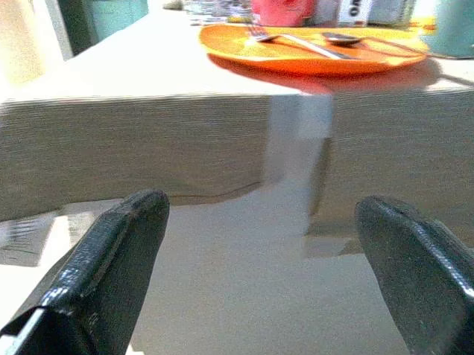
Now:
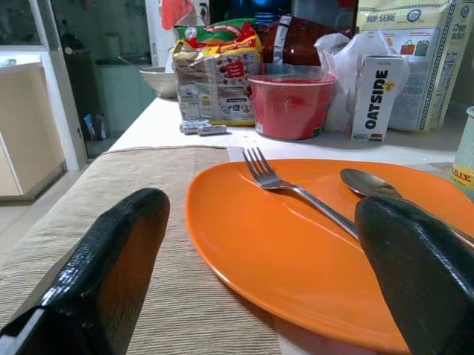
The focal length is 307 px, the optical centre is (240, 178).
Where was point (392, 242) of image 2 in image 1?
on the gripper
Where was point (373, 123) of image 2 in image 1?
[356, 11]
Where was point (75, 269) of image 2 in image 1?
on the gripper
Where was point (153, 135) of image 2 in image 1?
[161, 25]
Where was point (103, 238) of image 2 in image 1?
on the gripper
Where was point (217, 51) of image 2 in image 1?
out of view
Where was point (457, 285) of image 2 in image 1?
on the gripper
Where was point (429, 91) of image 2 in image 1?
out of view
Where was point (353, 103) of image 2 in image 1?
out of view
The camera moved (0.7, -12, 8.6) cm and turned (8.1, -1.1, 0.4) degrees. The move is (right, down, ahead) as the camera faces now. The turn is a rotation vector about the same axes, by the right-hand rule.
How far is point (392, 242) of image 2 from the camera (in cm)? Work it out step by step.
In image 1: it moves with the camera, so can't triangulate
Depth by eye: about 8.1 cm
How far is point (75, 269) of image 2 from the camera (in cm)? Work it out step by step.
In image 1: it moves with the camera, so can't triangulate
Depth by eye: about 6.1 cm
